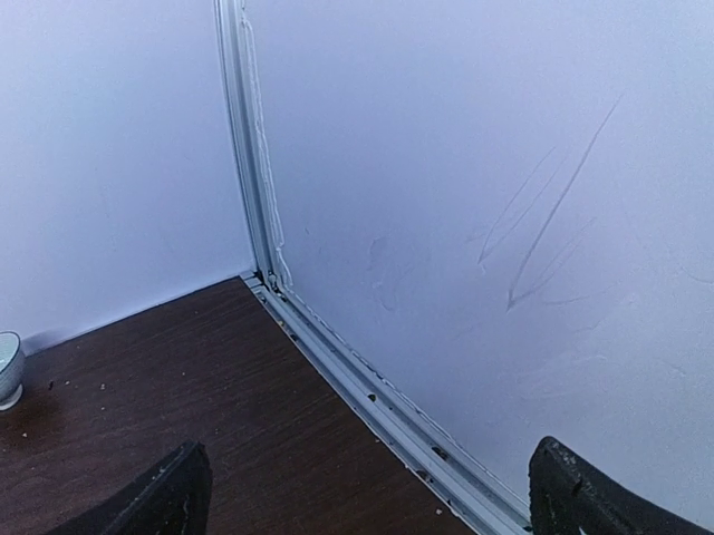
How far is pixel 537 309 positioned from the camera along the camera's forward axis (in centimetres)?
20.4

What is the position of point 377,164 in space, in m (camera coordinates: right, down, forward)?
(0.012, -0.079, 0.290)

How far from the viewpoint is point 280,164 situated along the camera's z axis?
448 mm

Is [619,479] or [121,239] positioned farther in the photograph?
[121,239]

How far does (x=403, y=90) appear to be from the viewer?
0.237m

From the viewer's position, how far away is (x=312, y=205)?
41.1 centimetres

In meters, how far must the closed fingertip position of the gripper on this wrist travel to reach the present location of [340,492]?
0.190

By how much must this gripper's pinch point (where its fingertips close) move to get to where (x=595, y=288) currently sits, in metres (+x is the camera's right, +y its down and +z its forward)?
(0.117, -0.043, 0.076)

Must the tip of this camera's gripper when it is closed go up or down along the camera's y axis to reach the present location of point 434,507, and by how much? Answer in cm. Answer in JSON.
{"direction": "down", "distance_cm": 11.7}

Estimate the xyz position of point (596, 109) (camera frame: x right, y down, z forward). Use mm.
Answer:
(105, -70, 138)

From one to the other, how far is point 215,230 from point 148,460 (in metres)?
0.346

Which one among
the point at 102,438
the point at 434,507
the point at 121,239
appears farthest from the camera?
the point at 121,239

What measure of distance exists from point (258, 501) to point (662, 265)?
0.293m

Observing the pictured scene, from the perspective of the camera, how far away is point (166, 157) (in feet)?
1.465

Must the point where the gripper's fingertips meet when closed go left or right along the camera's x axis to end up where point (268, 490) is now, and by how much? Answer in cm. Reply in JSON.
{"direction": "left", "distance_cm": 7.3}

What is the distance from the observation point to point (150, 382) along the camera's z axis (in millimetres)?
345

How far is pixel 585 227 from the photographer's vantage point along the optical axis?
0.535ft

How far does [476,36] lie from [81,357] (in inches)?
20.53

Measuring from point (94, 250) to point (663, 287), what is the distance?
578 mm

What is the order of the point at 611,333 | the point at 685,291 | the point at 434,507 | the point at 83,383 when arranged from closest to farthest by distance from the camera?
the point at 685,291, the point at 611,333, the point at 434,507, the point at 83,383

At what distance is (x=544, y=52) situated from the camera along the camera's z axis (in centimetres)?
14.6

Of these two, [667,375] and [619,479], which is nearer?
[667,375]

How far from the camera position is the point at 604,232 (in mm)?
155

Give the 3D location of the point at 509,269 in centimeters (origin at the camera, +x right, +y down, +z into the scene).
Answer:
(8.7, 0.3, 21.5)

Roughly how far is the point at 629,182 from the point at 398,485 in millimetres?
245

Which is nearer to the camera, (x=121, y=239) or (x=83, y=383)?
(x=83, y=383)

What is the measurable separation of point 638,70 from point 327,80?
25.6 centimetres
